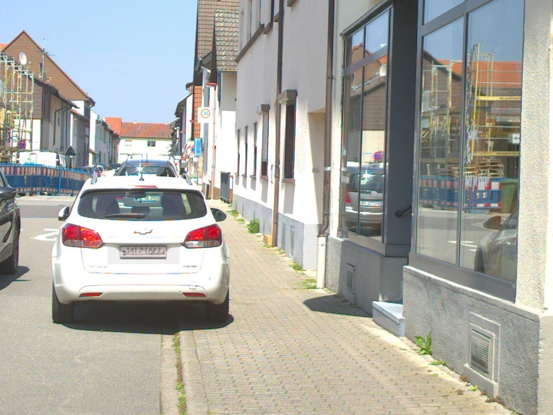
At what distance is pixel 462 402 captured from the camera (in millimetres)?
9503

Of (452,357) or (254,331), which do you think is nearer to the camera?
(452,357)

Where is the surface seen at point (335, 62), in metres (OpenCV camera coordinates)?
(0.84, -2.04, 20.47)

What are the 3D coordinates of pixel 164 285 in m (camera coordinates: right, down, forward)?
(-1.06, 0.74, 13.71)

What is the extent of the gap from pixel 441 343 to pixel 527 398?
2850mm

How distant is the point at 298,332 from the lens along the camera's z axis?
1391cm

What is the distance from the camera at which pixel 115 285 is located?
539 inches

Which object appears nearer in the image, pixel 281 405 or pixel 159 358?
pixel 281 405

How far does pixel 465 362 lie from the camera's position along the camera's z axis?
1086cm

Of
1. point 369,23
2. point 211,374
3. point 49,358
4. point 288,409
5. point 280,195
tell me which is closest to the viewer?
point 288,409

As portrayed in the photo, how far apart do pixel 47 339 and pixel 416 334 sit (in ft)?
11.0

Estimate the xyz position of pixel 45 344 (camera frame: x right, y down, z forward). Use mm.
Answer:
(-2061, 1212, 12878)

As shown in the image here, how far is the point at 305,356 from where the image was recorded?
12078 millimetres

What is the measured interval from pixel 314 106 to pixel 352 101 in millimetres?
4913

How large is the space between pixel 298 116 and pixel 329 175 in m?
3.76

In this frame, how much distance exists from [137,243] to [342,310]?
299 cm

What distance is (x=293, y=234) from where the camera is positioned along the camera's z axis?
2645cm

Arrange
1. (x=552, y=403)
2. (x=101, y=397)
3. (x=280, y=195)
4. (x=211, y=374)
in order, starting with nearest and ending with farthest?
(x=552, y=403) < (x=101, y=397) < (x=211, y=374) < (x=280, y=195)

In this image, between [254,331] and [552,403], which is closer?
[552,403]

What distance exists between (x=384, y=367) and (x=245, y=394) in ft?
5.21

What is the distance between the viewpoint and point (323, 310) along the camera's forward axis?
51.8 feet

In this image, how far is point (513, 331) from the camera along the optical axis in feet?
30.6

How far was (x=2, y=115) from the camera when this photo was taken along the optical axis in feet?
207
